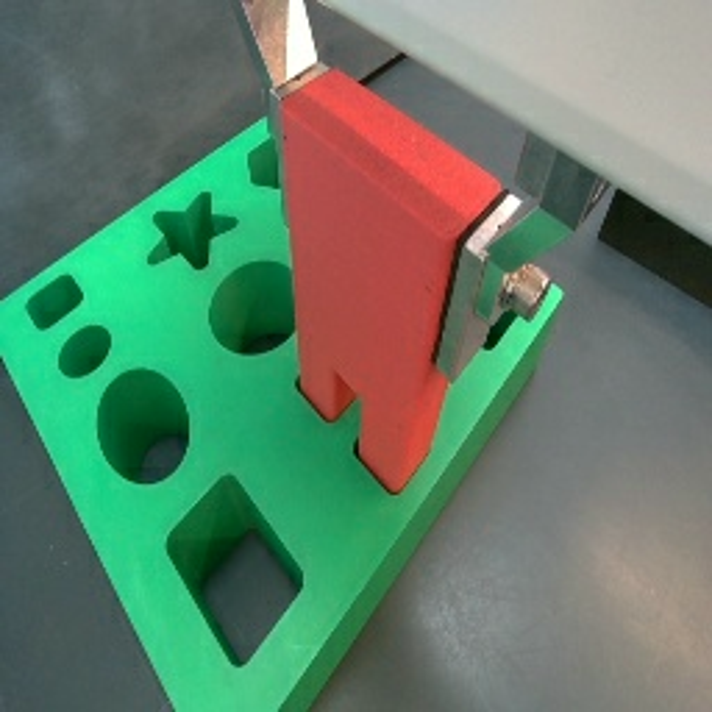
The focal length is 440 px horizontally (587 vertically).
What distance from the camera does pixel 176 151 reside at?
13.56 inches

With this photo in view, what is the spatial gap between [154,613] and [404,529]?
0.098 meters

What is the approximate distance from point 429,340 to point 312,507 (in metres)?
0.083

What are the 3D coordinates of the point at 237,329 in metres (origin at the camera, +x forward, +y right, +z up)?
(0.268, -0.068, 0.014)

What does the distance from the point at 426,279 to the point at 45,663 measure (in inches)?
8.63

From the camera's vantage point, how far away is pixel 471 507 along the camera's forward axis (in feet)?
0.750

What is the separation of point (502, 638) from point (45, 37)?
395 mm

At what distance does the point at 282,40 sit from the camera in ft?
0.417

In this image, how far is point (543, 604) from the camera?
20.5cm

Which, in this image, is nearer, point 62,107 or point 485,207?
point 485,207

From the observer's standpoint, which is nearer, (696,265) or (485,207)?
(485,207)

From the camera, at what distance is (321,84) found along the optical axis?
0.425ft

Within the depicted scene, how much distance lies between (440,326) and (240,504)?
0.411 ft

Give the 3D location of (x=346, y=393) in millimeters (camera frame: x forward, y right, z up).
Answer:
(193, -1, -11)

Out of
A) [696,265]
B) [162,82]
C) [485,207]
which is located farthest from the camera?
[162,82]

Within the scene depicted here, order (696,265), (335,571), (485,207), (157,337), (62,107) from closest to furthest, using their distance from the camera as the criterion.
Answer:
1. (485,207)
2. (335,571)
3. (157,337)
4. (696,265)
5. (62,107)

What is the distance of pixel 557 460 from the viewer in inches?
9.42

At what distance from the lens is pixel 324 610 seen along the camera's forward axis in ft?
0.525

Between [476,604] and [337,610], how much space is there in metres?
0.082

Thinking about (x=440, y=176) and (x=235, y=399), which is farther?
(x=235, y=399)

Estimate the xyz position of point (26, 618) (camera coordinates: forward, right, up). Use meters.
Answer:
(0.209, -0.156, -0.095)

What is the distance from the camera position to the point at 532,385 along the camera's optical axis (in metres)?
0.263

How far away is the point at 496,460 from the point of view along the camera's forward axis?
0.789 feet
